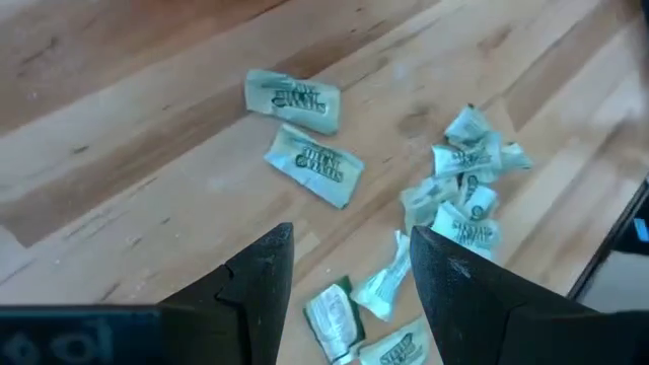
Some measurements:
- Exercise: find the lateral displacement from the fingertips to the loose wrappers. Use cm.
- 1.8 centimetres left
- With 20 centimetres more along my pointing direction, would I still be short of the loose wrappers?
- no
